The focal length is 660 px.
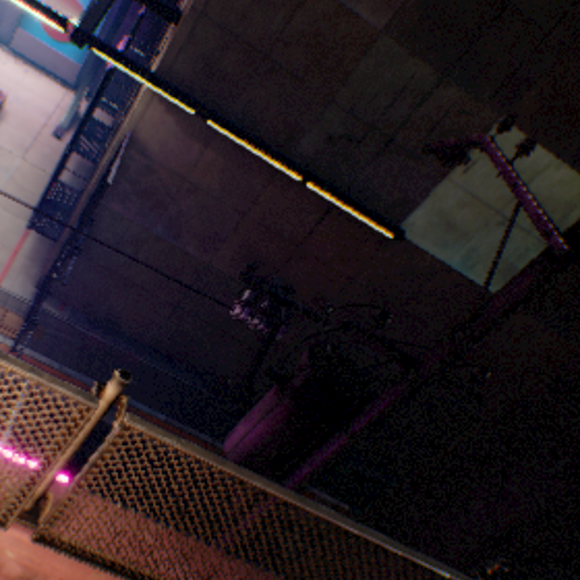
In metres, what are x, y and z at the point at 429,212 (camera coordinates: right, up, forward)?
(2.87, 1.62, 15.22)

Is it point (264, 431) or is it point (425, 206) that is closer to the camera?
point (264, 431)

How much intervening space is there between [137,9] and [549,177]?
1574cm

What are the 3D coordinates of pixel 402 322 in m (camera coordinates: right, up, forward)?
(2.60, -0.83, 16.84)

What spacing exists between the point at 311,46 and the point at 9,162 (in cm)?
1050

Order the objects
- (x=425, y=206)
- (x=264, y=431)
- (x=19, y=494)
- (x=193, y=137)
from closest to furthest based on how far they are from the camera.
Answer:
(x=19, y=494) < (x=264, y=431) < (x=193, y=137) < (x=425, y=206)

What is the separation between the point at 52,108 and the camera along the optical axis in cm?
2302

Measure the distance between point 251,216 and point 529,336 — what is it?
24.5 feet

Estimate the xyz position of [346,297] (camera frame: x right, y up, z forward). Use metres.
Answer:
(1.24, -0.22, 16.36)

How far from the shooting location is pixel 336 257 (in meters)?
15.7

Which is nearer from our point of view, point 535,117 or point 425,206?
point 535,117

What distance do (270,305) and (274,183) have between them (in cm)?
556

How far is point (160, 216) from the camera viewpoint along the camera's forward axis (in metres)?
14.9

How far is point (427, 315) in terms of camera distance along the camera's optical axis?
661 inches

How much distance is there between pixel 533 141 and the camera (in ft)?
19.7

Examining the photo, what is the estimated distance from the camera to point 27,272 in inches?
629

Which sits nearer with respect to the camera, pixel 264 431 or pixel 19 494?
pixel 19 494

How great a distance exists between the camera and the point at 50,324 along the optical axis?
15.2 metres

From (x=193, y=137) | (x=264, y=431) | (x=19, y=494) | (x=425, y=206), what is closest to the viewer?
(x=19, y=494)

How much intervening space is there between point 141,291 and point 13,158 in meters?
7.00

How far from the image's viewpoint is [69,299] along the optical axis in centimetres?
1598

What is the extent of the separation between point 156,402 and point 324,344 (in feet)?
30.8

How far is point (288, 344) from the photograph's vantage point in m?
17.1
